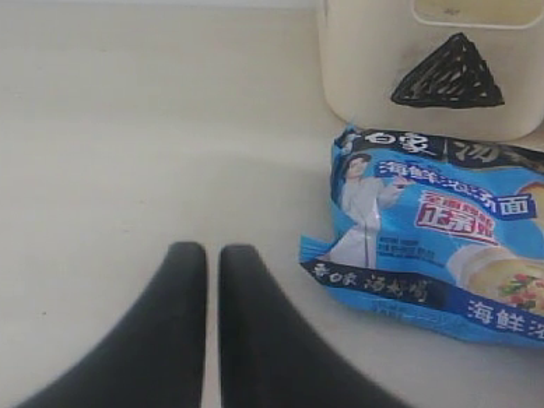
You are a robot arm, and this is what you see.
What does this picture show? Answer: A blue packet of instant noodles lies on a pale surface in front of a cream container with a black triangle on it, with dark gripper fingers at the bottom edge.
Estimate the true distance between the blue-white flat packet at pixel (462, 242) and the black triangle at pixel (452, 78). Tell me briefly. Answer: roughly 6.5 in
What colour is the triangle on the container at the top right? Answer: The triangle is black.
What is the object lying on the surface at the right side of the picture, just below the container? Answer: A packet of instant noodles
